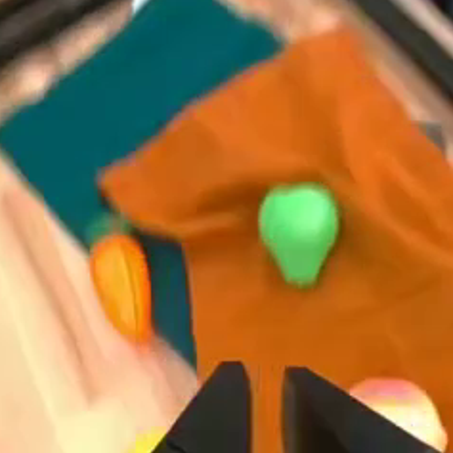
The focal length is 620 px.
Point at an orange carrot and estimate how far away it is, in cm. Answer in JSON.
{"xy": [117, 258], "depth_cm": 41.1}
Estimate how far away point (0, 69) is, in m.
0.57
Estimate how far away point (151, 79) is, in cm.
51.1
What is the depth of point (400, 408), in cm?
31.7
